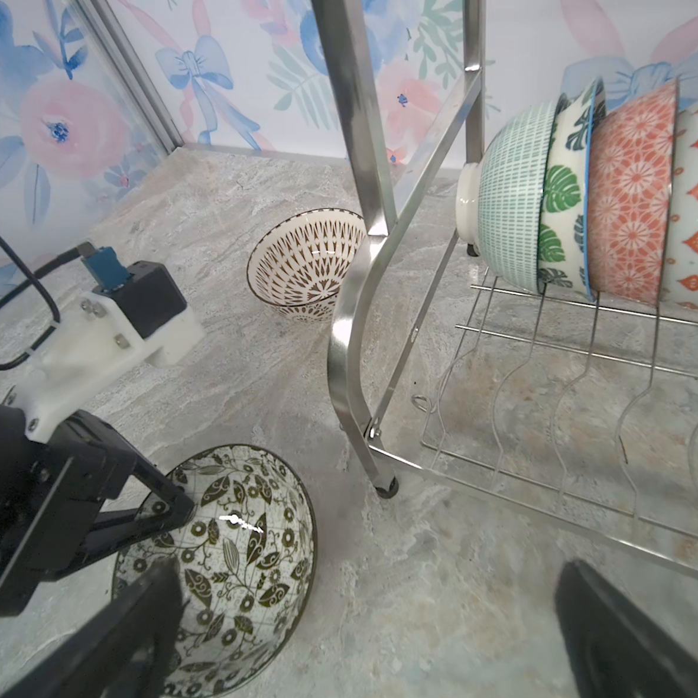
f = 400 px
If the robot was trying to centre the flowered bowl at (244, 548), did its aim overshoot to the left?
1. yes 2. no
2
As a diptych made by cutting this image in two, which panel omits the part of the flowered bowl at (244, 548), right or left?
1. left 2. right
2
